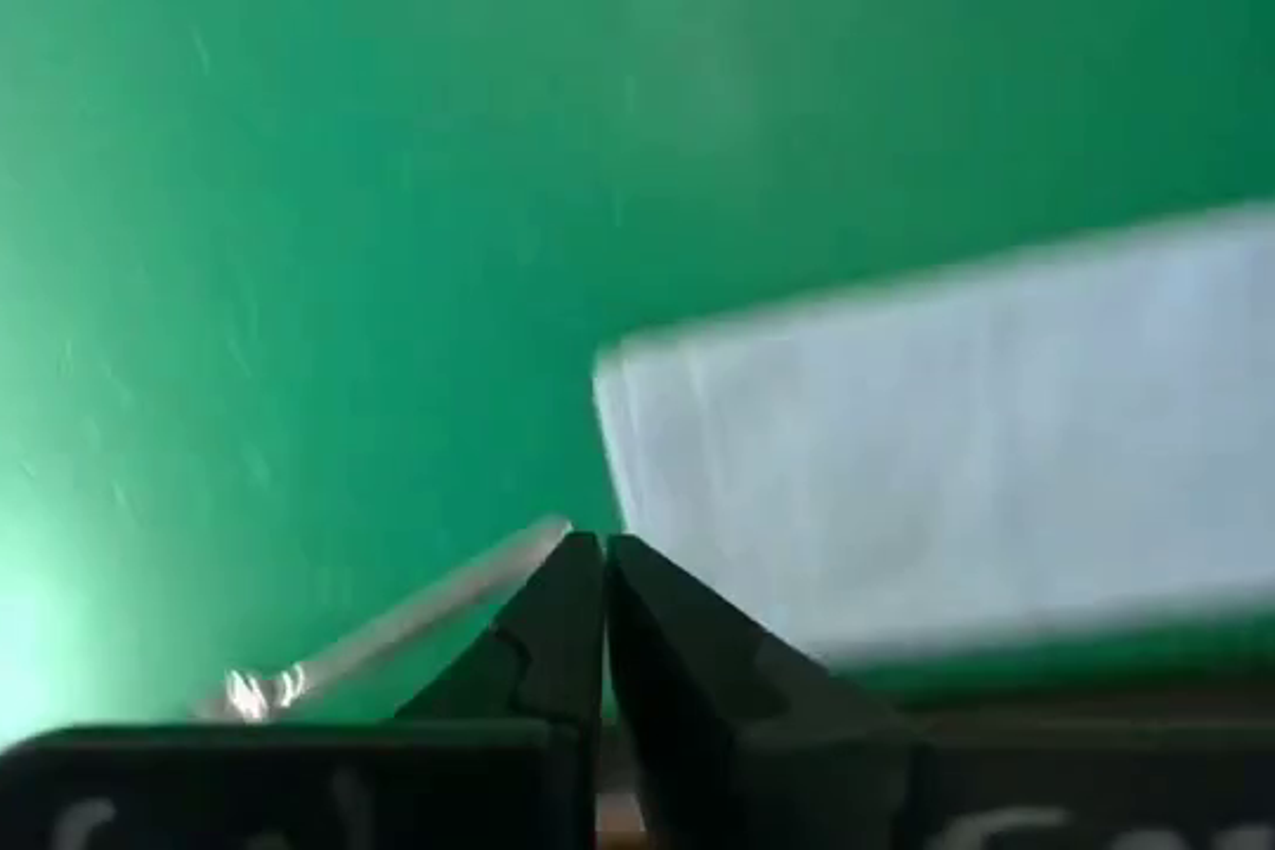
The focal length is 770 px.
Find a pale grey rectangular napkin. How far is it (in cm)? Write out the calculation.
Location: (955, 461)
Endpoints: (932, 274), (1005, 640)
Span in pixels = sqrt((1005 - 932)^2 + (640 - 274)^2) = 373 px
True span ≈ 14.4 cm
Distance = focal length * true span / span in pixels = 770 * 14.4 / 373 = 29.7 cm
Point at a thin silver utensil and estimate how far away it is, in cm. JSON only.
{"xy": [402, 626], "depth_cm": 32.3}
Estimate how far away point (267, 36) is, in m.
0.269
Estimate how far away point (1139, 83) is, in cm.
24.9
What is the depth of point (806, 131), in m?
0.261
